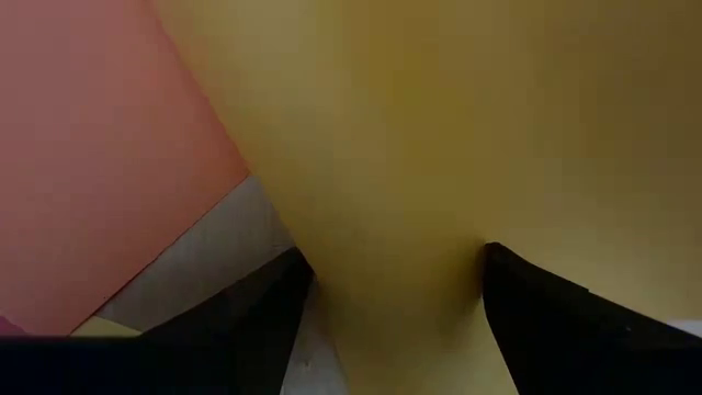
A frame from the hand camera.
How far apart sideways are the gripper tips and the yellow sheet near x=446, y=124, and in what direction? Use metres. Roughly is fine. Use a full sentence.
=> Laterally, the yellow sheet near x=446, y=124 lies away from the gripper tips by 0.02 metres to the right.
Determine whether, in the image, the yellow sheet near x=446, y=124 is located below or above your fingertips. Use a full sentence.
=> In the image, the yellow sheet near x=446, y=124 is above the fingertips.
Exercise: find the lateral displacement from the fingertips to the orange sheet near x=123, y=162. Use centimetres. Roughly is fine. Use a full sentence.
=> To be in line with the orange sheet near x=123, y=162, the fingertips should slide 7 centimetres to the left.
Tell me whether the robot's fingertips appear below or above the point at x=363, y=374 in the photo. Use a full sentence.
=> In the photo, the robot's fingertips are above the point at x=363, y=374.
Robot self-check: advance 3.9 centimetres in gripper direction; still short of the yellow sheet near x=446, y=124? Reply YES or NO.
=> NO.
